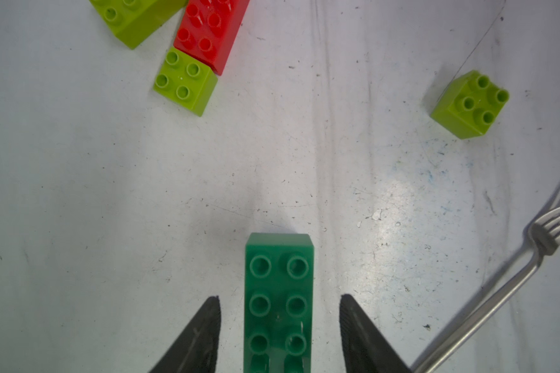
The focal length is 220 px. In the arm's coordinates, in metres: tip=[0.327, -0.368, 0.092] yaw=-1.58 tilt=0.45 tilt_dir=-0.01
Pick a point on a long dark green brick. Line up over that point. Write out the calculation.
Long dark green brick: pixel (278, 288)
Going straight down, the gripper lands at: (275, 303)
Gap right in the picture ≈ 0.001 m
Gap up in the picture ≈ 0.008 m
Picture right, in the arm's axes = (cos(yaw), sin(yaw)) = (cos(-1.58), sin(-1.58)) = (-0.009, -1.000)
Picture up, in the arm's axes = (-sin(yaw), cos(yaw)) = (1.000, -0.009)
Move = gap right × picture right + gap up × picture up = 0.001 × (-0.009, -1.000) + 0.008 × (1.000, -0.009) = (0.008, -0.001) m
Goal = tip + move = (0.327, -0.368) + (0.008, -0.001) = (0.335, -0.369) m
Length of the move = √(0.008² + (-0.001)²) = 0.008 m
Lined up before moving (within 0.02 m)? 0.008 < 0.02, so yes
